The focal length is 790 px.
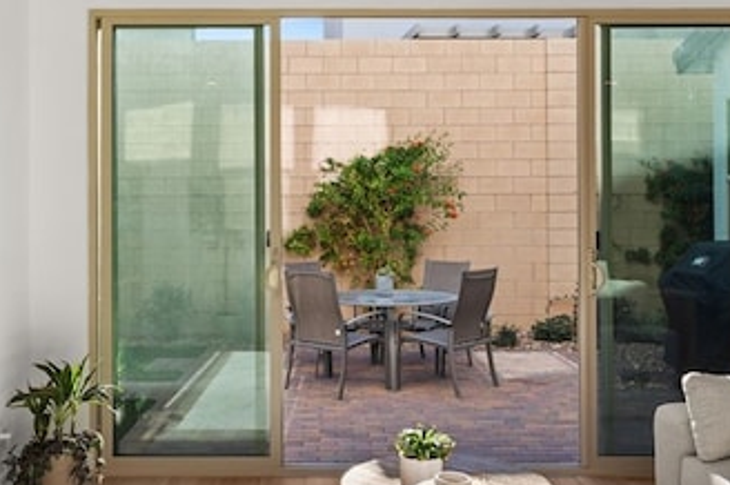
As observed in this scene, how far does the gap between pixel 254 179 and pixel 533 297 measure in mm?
4299

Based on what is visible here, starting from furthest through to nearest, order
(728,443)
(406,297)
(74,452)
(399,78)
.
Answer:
1. (399,78)
2. (406,297)
3. (74,452)
4. (728,443)

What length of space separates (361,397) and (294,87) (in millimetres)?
3144

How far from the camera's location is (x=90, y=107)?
3852mm

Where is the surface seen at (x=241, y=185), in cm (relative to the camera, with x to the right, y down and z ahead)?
(-63, -29, 395)

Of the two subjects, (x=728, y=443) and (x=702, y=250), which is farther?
(x=702, y=250)

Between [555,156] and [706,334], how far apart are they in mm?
3790

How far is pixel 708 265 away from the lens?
4.03 meters

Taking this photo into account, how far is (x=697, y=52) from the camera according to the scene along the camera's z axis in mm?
4007

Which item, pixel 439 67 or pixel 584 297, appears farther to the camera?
pixel 439 67

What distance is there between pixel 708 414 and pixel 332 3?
98.6 inches

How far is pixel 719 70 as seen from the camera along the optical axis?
4.02m

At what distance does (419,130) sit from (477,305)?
2.62m

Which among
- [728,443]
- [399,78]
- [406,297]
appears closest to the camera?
[728,443]

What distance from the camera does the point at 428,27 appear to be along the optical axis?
7.37 m

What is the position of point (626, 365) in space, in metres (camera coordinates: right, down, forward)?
(1.32, 0.62, 4.04)

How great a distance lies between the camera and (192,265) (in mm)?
3935

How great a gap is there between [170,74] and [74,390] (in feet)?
5.29

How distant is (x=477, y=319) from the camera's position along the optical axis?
557 centimetres

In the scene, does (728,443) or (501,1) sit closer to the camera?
(728,443)

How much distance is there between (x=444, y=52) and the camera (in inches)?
298

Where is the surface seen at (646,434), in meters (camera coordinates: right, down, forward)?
(1.41, 0.97, 4.03)

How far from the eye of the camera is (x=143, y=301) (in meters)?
3.93
